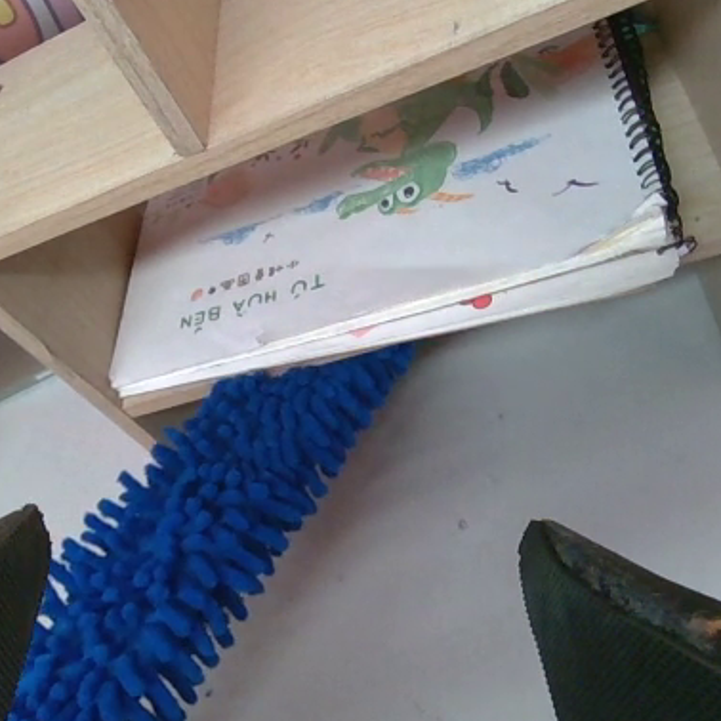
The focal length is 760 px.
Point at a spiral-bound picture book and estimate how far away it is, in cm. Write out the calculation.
Location: (390, 227)
Endpoints: (128, 282), (661, 144)
Span in pixels = √((661 − 128)² + (282 − 144)²) = 551 px
Physical span ≈ 28.5 cm
Distance = focal length × physical span ÷ span in pixels = 760 × 28.5 ÷ 551 = 39.3 cm
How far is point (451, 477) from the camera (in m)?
0.449
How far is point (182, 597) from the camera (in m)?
0.315
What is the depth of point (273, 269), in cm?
39.4
